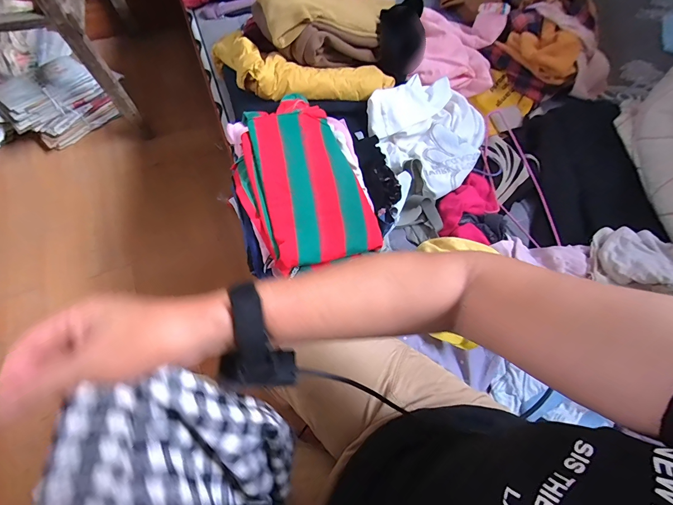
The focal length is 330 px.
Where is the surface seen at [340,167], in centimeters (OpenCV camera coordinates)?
(0.6, -14.2, 54.9)

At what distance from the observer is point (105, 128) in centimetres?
140.6

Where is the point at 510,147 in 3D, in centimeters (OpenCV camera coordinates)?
(39.9, -23.9, 75.1)

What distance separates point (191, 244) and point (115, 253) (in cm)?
25.8

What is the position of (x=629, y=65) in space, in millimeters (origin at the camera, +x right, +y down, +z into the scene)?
(754, -480, 846)

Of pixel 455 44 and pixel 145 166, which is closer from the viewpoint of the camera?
pixel 455 44

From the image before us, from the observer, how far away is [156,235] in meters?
1.17

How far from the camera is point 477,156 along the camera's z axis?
2.319ft

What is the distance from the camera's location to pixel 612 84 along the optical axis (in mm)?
827

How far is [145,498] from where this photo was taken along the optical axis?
0.23 metres

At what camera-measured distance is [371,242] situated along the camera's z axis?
0.51m

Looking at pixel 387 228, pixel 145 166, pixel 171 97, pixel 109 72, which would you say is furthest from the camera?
pixel 171 97

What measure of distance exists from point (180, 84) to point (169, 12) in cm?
30.4

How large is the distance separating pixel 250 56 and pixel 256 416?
647 millimetres

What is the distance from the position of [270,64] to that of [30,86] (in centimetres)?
116.5

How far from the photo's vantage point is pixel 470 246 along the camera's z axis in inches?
22.82

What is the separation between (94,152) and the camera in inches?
51.12

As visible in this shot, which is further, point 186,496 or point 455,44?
point 455,44

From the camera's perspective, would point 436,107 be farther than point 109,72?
No

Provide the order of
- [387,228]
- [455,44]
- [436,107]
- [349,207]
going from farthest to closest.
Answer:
[455,44], [436,107], [387,228], [349,207]

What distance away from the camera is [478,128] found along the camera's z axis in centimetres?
77.2

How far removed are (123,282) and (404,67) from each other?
3.535 ft

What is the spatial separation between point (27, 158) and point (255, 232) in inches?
54.16
